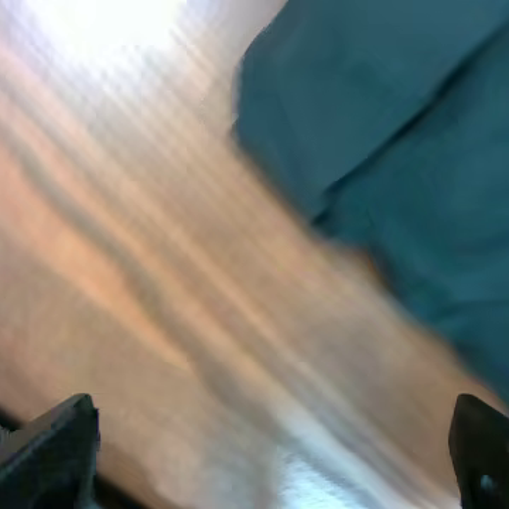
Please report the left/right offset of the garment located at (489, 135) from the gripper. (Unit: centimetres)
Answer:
12.5 cm right
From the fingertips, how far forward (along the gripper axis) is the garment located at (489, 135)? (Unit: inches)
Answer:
About 7.9 in
